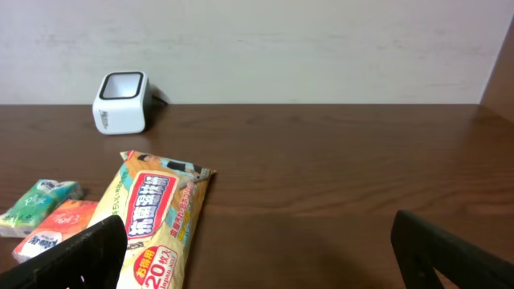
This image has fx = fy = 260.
To get the white barcode scanner closer to the gripper, should someone slide it right or left in the camera image? -> Right.
During a left-to-right gripper sweep in the camera's view, is the white barcode scanner reached before or after the gripper's present spot? -> Before.
If the white barcode scanner were moved to exactly where the teal packet @ [50, 192] is, would it look smaller in the photo? -> No.
